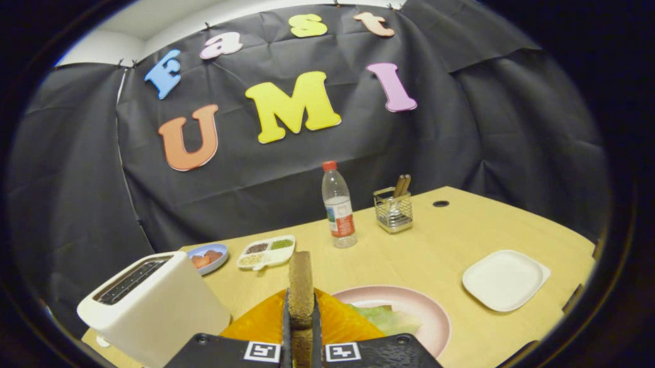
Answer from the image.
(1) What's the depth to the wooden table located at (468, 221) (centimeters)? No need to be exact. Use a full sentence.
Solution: The range from the camera to the wooden table located at (468, 221) is 43 centimeters.
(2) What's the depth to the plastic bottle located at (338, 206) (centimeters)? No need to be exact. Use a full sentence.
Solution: The range from the camera to the plastic bottle located at (338, 206) is 45 centimeters.
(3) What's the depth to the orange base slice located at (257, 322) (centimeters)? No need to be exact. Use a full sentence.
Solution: The range from the camera to the orange base slice located at (257, 322) is 8 centimeters.
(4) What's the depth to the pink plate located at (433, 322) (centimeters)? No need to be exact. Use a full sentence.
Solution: The range from the camera to the pink plate located at (433, 322) is 16 centimeters.
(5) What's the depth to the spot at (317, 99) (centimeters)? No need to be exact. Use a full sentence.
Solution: The range from the camera to the spot at (317, 99) is 79 centimeters.
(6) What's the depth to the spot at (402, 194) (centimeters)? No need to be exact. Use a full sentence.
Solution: The range from the camera to the spot at (402, 194) is 46 centimeters.
